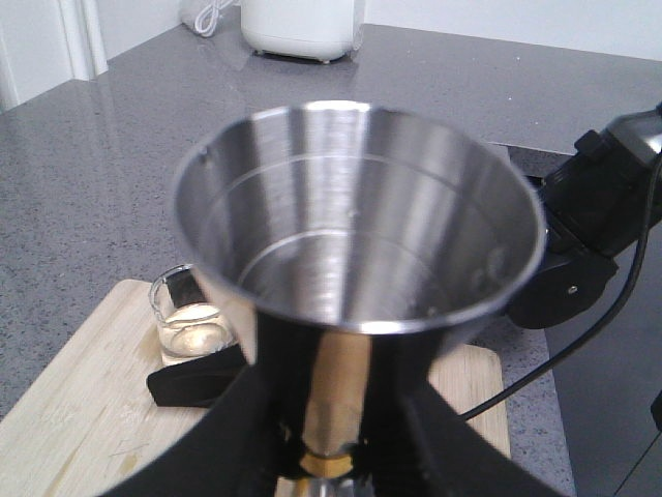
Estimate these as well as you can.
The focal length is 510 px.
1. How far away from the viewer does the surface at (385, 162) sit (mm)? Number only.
97
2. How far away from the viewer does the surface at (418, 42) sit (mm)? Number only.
1083
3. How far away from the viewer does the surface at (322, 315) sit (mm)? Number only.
116
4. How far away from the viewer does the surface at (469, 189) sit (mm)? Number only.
88
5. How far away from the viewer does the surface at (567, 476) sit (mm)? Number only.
302
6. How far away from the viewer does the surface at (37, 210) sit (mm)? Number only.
481
